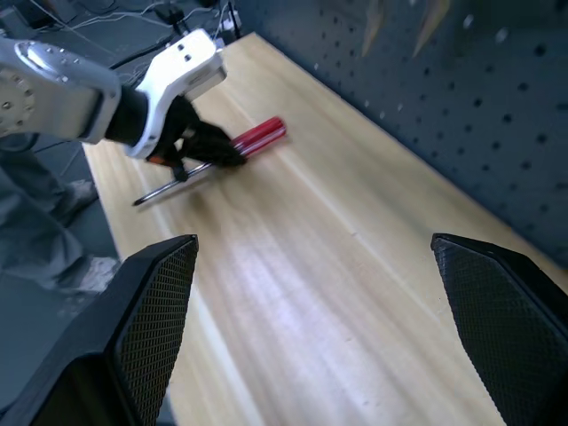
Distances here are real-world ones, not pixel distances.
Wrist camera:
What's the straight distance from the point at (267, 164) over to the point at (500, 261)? 309 mm
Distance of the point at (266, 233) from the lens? 321 mm
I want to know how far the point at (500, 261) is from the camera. 75 mm
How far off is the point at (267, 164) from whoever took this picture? 372 mm
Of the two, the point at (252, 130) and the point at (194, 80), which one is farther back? The point at (252, 130)
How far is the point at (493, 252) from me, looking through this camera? 79 mm
